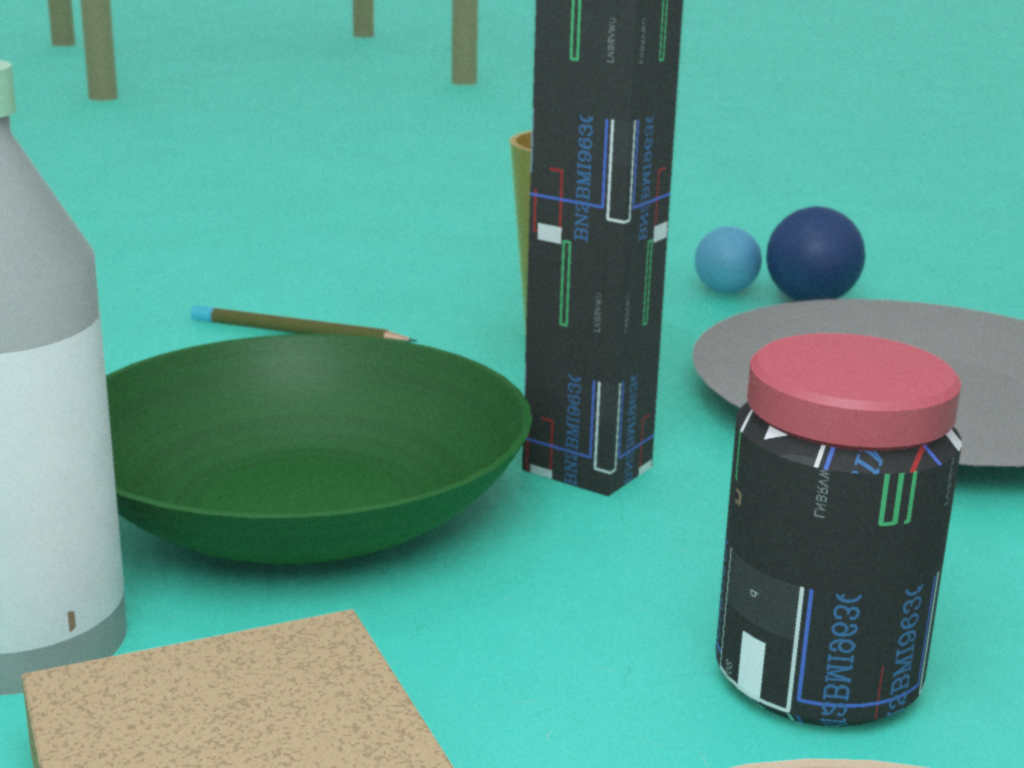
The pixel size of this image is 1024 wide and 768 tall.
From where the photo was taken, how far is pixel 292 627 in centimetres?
42.1

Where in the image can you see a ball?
[815, 254]

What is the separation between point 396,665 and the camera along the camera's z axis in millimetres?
454

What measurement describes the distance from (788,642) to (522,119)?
3.198 feet

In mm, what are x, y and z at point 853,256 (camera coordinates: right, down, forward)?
(193, -72, 790)

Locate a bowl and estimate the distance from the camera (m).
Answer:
(307, 443), 0.601 m

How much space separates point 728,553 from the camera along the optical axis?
43.3cm

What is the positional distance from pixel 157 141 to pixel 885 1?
1608 mm

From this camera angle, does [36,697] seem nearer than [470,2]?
Yes

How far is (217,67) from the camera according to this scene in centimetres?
157.4

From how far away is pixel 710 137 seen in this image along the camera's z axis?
127.2 centimetres

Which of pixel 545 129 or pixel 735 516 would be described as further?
pixel 545 129

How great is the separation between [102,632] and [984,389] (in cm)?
44.1

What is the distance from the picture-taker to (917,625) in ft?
1.368

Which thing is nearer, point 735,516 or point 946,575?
point 735,516

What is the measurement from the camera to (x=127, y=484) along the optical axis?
538mm

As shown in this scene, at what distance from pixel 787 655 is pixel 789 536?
3.9 centimetres

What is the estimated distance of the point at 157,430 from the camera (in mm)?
576

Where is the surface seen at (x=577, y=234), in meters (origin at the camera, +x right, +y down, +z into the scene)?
(0.025, -0.058, 0.544)
